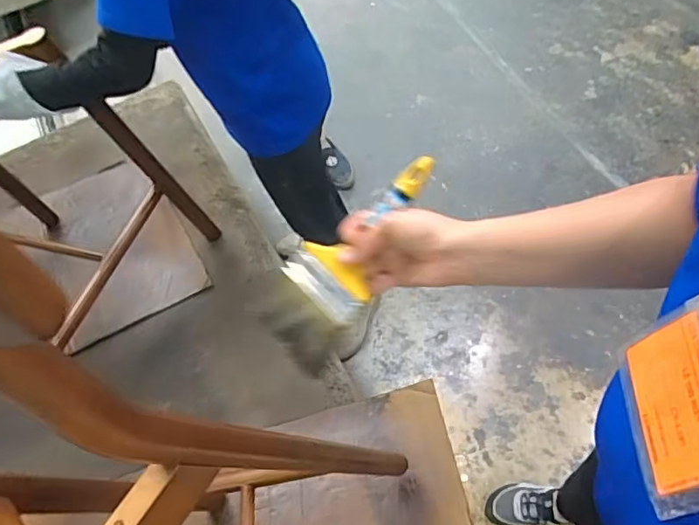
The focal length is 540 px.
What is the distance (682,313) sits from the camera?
27.7cm

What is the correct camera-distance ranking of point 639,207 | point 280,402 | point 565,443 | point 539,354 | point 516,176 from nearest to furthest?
point 639,207 → point 280,402 → point 565,443 → point 539,354 → point 516,176

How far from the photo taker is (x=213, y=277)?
1.29 meters

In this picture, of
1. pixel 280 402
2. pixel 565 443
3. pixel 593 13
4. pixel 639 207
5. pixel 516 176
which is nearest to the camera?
pixel 639 207

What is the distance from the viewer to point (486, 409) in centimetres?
141.8

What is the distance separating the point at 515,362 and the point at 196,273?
0.88 metres

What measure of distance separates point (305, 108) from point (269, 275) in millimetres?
394

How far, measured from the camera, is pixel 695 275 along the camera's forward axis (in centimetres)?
28.0

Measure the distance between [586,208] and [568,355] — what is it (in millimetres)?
1142

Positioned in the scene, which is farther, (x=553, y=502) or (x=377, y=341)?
(x=377, y=341)

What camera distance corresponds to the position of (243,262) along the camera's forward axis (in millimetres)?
1290

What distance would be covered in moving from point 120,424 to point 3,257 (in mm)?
200

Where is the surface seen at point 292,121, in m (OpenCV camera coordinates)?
(-0.112, -0.282, 1.102)

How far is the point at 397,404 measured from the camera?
3.490 ft

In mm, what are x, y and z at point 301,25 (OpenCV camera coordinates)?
(-89, -450, 1047)

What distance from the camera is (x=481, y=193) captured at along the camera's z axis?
5.826 feet

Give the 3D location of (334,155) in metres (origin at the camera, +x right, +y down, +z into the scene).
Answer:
(-0.049, -0.373, 1.912)

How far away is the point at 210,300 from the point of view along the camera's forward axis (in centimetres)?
124.0

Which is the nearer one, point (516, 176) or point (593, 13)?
point (516, 176)

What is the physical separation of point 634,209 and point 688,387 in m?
0.23

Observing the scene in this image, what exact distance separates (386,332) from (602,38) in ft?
4.59

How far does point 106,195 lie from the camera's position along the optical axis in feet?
4.90

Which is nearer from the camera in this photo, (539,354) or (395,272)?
(395,272)
